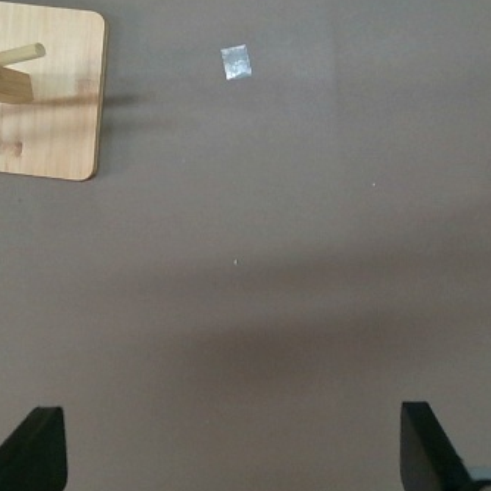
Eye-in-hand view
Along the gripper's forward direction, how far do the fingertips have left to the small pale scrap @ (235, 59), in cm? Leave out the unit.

38.5

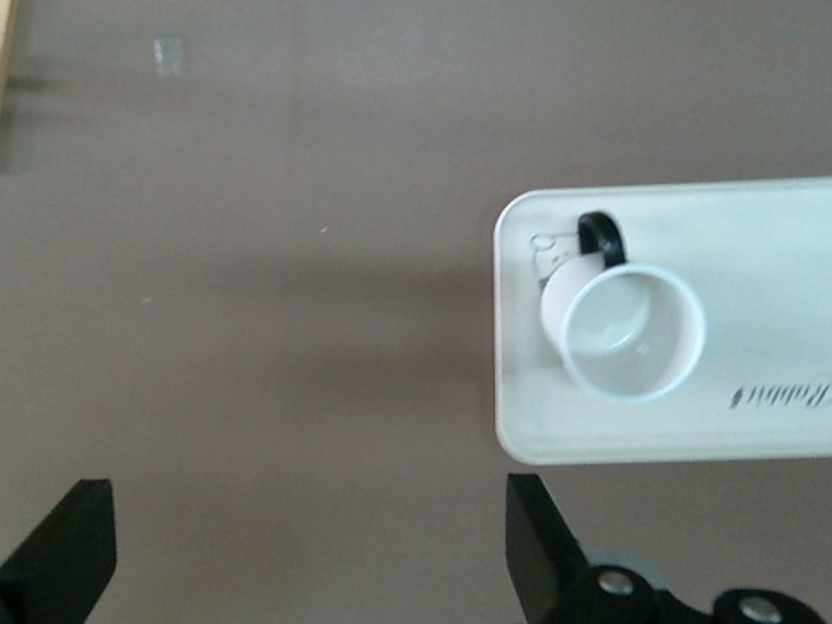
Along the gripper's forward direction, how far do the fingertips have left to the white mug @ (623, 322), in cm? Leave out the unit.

35.0

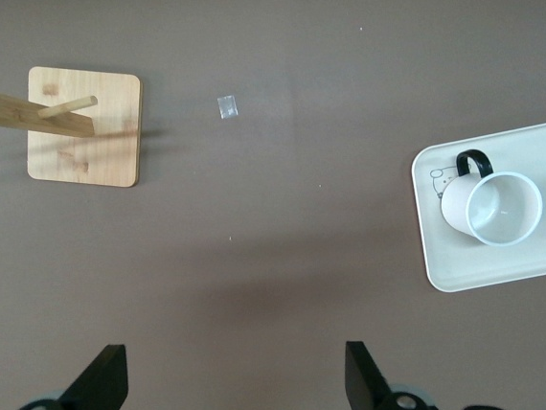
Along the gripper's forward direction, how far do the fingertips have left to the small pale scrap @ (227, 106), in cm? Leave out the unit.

37.9

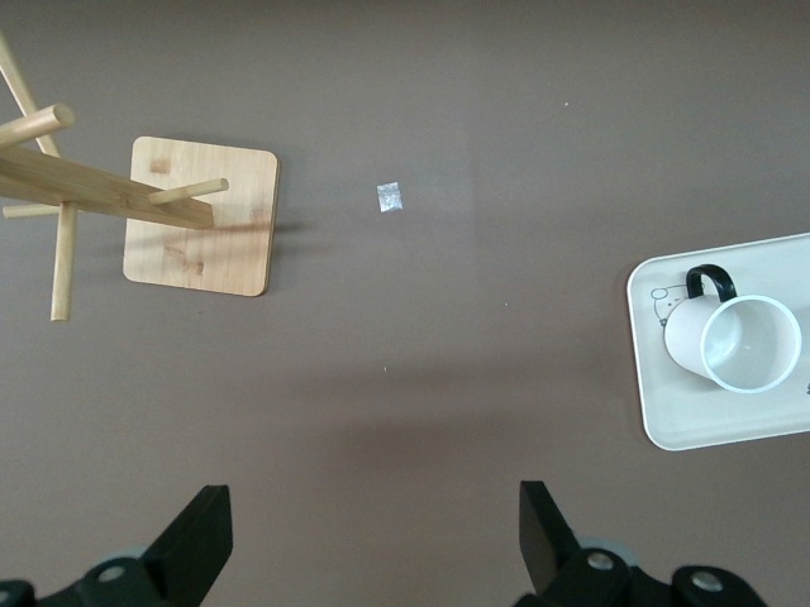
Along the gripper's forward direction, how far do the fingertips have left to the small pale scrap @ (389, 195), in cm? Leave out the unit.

38.4

